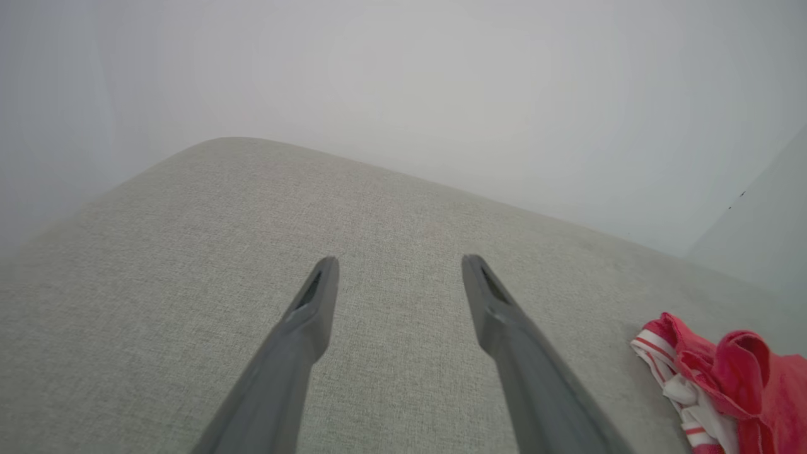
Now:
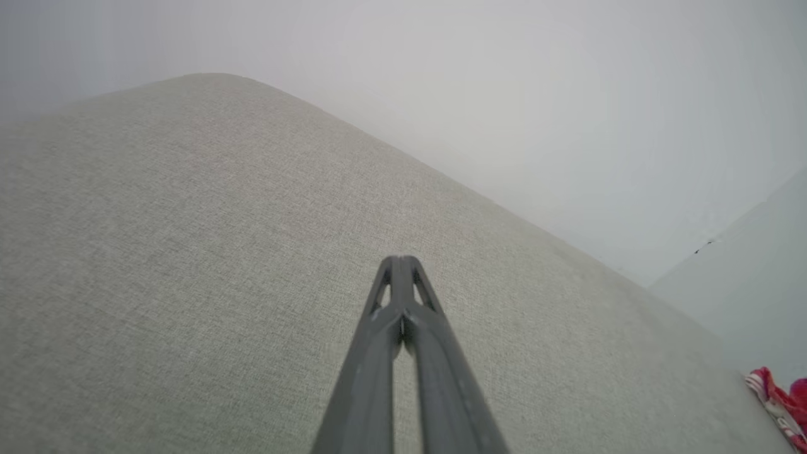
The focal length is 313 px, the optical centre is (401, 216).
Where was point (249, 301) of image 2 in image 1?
hidden
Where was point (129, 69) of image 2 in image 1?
[133, 149]
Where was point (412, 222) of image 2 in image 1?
[429, 252]
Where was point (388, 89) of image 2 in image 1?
[380, 116]
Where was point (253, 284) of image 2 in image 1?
hidden
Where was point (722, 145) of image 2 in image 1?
[730, 96]
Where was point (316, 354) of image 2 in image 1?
[361, 419]
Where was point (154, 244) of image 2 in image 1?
[185, 338]
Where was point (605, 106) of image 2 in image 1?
[599, 85]
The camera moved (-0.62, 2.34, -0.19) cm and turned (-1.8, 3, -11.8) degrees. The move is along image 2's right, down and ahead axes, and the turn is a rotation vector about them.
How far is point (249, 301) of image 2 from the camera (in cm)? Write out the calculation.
Same point in image 1: hidden, so can't triangulate
Estimated depth ≈ 18.9 cm
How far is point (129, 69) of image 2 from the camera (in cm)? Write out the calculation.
Same point in image 1: (133, 149)
Lens distortion: too large to triangulate
Estimated depth ≈ 64.5 cm
